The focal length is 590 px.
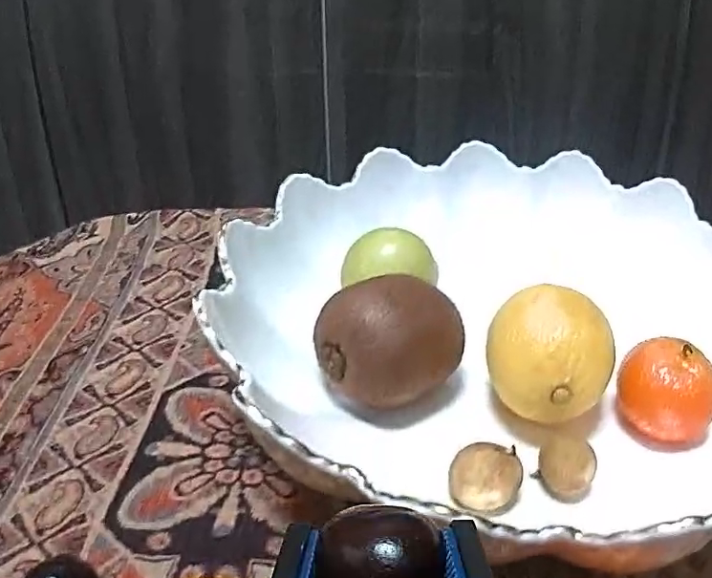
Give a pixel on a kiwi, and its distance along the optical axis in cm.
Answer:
[388,340], 22.5 cm

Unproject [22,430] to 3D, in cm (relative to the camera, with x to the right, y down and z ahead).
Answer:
(-16.2, 6.2, 24.6)

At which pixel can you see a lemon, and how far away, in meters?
[548,350], 0.209 meters

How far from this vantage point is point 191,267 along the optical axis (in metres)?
0.37

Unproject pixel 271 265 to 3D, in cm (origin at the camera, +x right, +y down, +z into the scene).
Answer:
(-4.0, -1.2, 28.1)

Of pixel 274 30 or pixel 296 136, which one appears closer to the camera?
pixel 274 30

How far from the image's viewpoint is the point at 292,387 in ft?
0.78

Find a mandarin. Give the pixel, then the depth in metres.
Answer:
[668,390], 0.209 metres

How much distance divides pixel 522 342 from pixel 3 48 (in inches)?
31.52

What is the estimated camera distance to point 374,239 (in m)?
0.28

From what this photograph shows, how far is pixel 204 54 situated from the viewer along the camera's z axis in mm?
679

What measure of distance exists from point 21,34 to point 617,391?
81.3cm

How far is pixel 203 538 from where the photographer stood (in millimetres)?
200

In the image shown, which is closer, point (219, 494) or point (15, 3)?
point (219, 494)

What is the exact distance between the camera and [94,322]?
0.32m

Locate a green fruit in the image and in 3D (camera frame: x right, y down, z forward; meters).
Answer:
(388, 256), at (0.015, -0.015, 0.279)

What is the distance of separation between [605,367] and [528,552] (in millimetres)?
93

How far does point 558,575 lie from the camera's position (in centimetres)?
18.0

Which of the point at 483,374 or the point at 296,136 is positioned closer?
the point at 483,374

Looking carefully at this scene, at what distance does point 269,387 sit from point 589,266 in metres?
0.21

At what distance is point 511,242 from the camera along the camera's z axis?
346 mm
